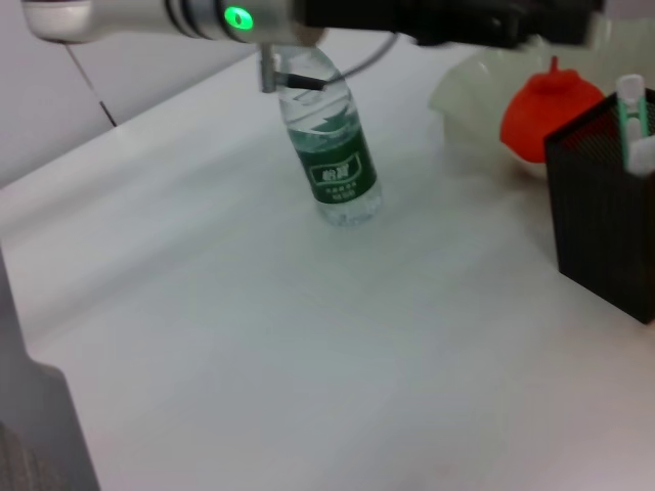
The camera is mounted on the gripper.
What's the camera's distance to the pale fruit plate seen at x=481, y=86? 58.7 centimeters
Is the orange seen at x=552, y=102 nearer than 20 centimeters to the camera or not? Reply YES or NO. NO
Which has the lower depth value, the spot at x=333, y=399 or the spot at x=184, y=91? the spot at x=333, y=399
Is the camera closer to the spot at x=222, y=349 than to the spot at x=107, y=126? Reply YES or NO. YES
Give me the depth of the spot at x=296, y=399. 41.6 centimeters
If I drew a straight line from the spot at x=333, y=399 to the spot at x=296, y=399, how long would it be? 2.6 centimeters
